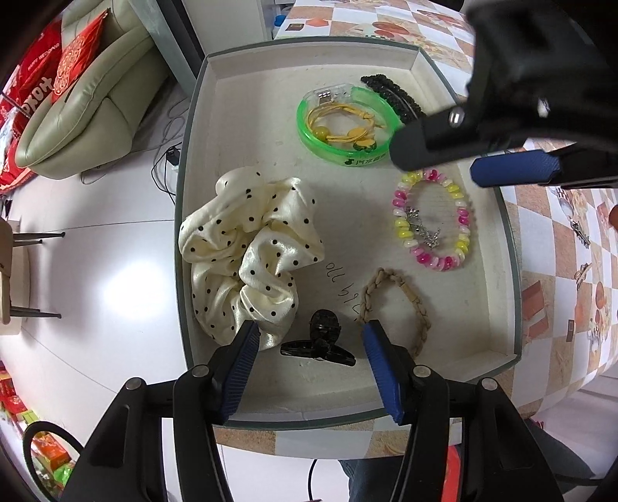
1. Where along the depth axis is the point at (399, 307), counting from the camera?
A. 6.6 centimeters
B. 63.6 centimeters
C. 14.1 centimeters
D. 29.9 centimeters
C
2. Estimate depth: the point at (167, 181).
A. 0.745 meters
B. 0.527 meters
A
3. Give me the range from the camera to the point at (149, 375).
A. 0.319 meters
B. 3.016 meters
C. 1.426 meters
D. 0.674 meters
D
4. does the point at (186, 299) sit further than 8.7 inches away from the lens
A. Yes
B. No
B
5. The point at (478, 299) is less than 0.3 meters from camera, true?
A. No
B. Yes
B
